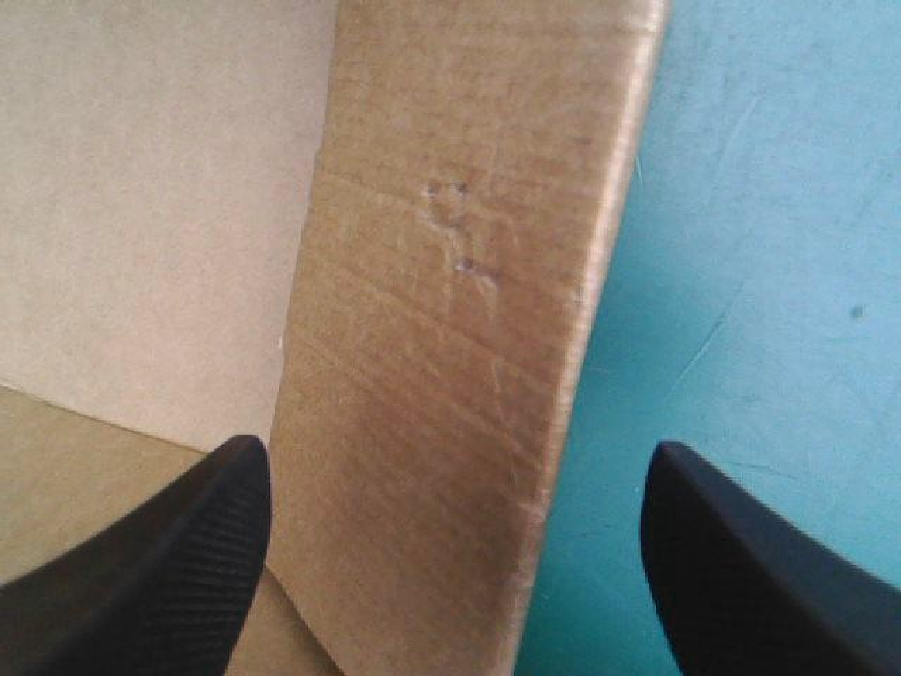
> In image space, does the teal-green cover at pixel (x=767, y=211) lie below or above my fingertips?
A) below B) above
B) above
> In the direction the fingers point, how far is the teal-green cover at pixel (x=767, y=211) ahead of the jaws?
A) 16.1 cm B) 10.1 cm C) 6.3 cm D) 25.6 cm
B) 10.1 cm
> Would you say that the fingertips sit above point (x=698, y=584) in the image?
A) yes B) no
A) yes
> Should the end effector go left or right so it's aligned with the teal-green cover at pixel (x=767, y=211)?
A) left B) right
B) right
